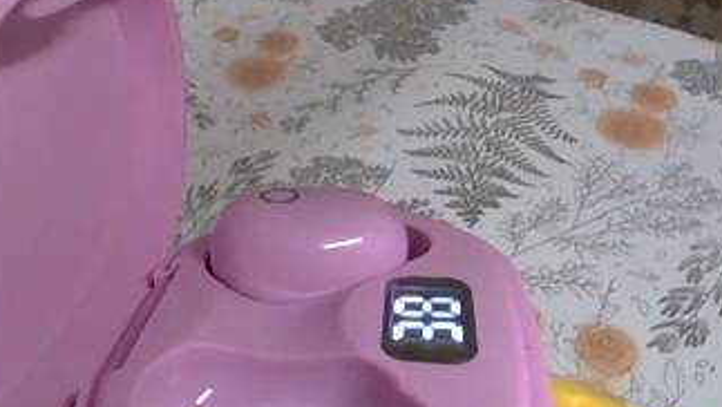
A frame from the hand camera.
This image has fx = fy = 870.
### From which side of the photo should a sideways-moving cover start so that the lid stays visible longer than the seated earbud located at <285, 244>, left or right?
right

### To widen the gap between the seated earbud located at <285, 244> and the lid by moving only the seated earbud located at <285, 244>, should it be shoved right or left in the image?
right

